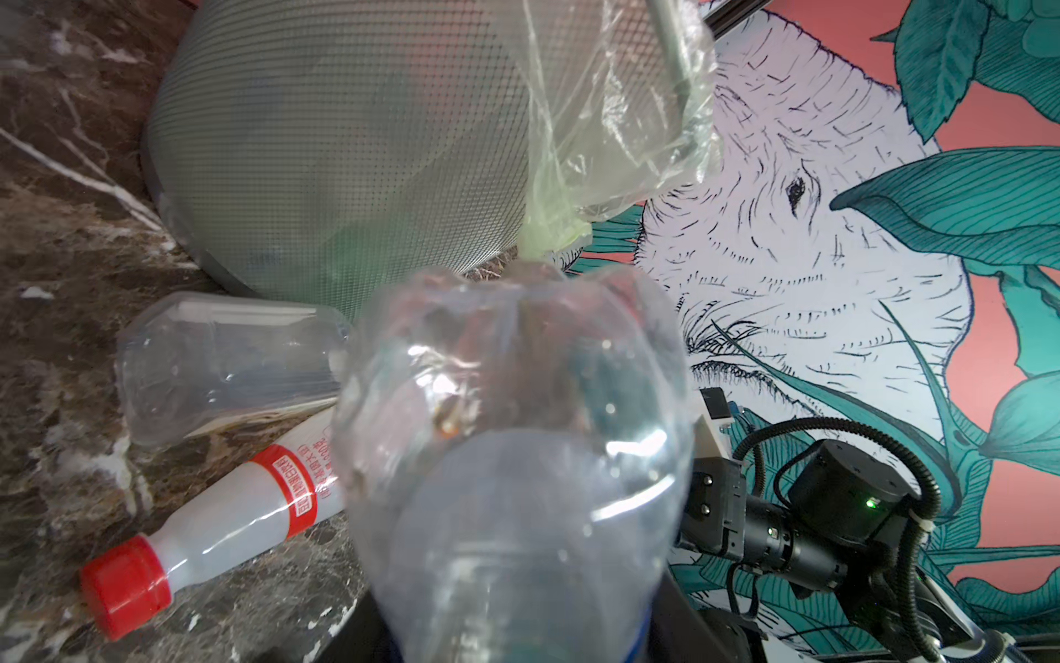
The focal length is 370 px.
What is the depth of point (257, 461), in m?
0.19
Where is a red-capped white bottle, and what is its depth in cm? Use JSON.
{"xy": [281, 491], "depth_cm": 18.4}
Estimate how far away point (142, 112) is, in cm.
24.6
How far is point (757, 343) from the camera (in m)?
0.66
